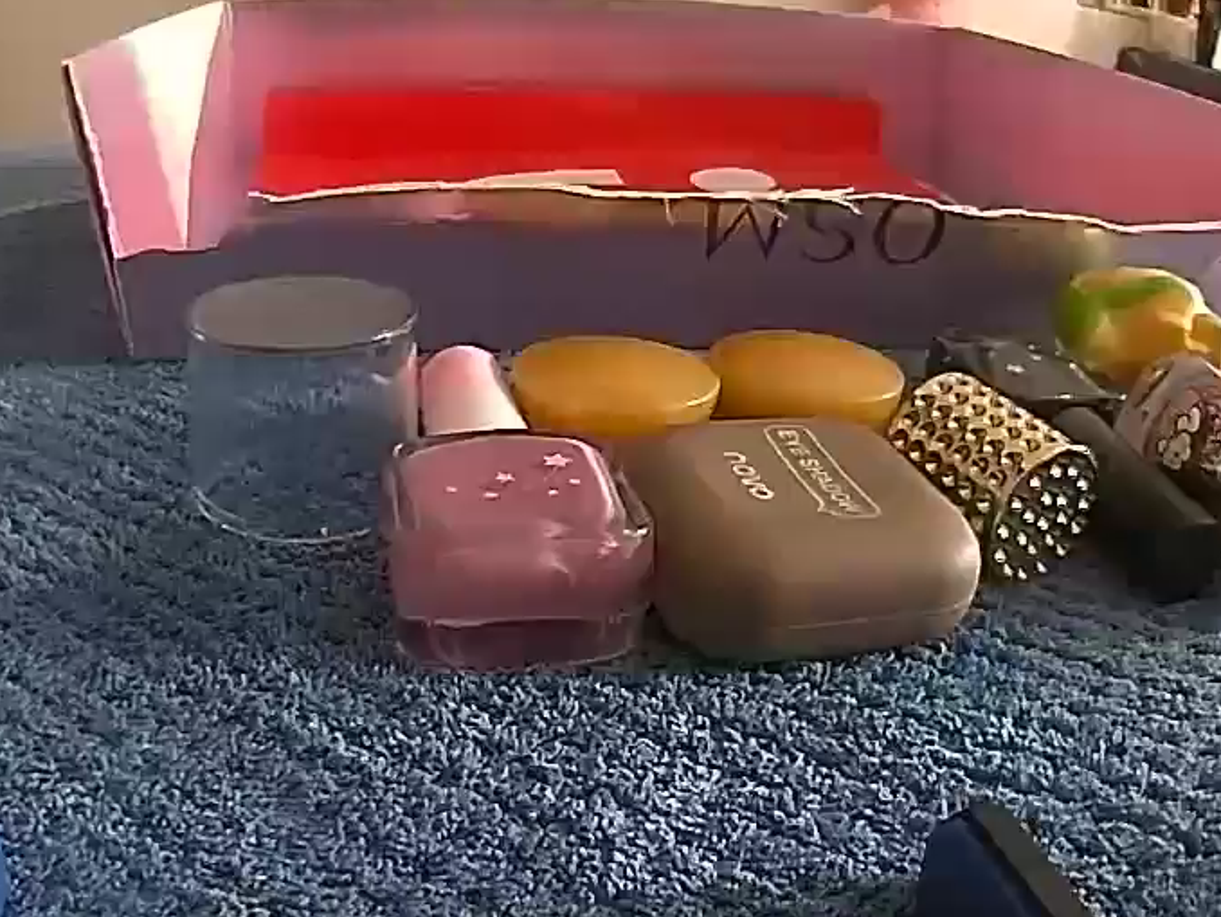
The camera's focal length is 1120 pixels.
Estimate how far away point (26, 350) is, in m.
0.248
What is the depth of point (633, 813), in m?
0.122
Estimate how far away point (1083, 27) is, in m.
1.428
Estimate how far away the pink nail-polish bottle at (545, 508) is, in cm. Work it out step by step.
Real span: about 3.5 cm
Edges: (386, 508), (643, 508)
Span in the image = 643 - 386 = 257 px
Distance from the camera = focal length * real span / span in the image = 1120 * 3.5 / 257 = 15.3 cm
